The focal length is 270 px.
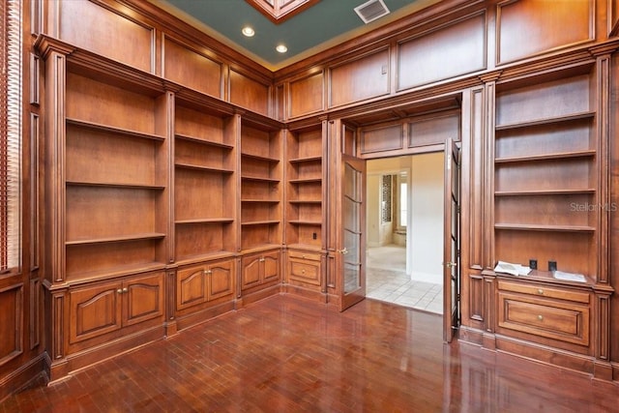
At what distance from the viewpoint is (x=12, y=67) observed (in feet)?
7.69

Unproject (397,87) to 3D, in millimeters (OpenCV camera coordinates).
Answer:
(1146, -1558, 3551)

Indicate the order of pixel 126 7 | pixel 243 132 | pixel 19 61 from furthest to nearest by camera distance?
pixel 243 132 → pixel 126 7 → pixel 19 61

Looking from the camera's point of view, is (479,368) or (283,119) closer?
(479,368)

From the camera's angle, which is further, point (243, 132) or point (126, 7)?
point (243, 132)

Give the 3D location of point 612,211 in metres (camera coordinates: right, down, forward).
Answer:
(2.70, 0.04, 2.41)

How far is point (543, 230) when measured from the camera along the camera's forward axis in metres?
2.87

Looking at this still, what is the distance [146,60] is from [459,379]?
15.3 ft

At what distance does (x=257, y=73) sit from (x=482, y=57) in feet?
10.4

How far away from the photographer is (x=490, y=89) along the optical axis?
2.94 meters

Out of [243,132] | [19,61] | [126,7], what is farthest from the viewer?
[243,132]

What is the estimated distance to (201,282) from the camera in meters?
3.60

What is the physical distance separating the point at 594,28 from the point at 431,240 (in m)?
3.80

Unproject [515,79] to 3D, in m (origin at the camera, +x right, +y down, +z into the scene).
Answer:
(2.16, -1.32, 2.83)

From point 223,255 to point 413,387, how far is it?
273 cm

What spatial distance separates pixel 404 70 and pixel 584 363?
142 inches

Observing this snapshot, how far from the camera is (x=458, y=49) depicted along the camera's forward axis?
316 centimetres

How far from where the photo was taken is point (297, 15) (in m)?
3.36

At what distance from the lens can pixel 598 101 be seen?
97.0 inches

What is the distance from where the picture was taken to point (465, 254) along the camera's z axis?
123 inches

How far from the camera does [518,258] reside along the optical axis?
3041mm

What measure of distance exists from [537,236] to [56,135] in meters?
4.87

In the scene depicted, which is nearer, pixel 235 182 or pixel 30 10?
pixel 30 10
